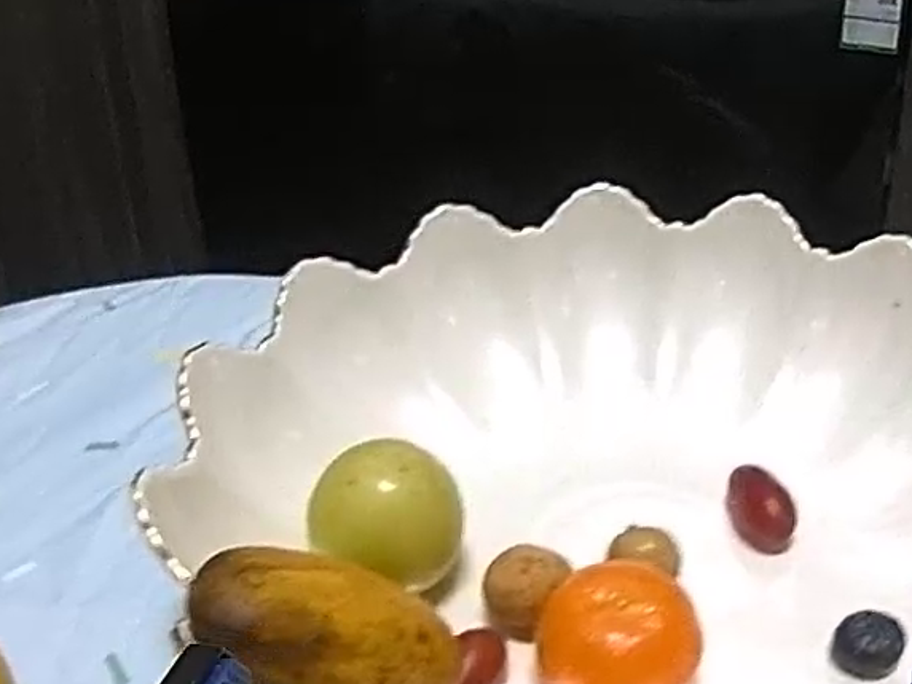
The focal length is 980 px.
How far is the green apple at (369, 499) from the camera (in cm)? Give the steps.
True span ≈ 4.6 cm
Opposite edges: (317, 476), (461, 541)
Span in pixels = sqrt((461 - 317)^2 + (541 - 476)^2) = 158 px
Distance from the camera = focal length * true span / span in pixels = 980 * 4.6 / 158 = 28.5 cm
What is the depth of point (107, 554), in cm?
31.6
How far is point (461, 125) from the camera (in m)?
0.76
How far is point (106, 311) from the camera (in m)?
0.45
